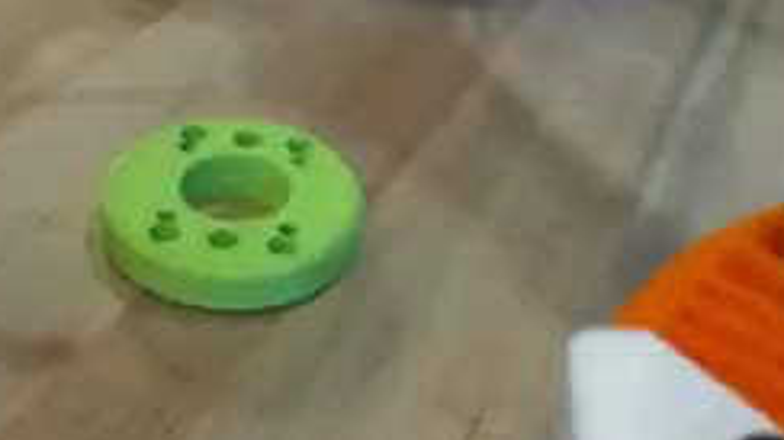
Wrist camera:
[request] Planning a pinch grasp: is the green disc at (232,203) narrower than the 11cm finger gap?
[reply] yes
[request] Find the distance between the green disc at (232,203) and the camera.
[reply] 0.42m
